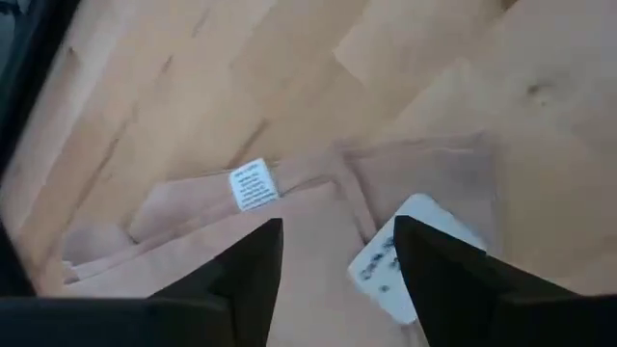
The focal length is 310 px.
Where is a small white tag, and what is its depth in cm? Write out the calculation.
Location: (254, 188)
Opposite edges: (244, 165), (260, 205)
Size in pixels = sqrt((260 - 244)**2 + (205 - 165)**2) = 43 px
Actual size ~ 2.4 cm
Distance = focal length * actual size / size in pixels = 310 * 2.4 / 43 = 17.3 cm
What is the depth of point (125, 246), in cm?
22.4
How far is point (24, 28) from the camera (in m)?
0.24
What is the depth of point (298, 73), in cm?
15.6
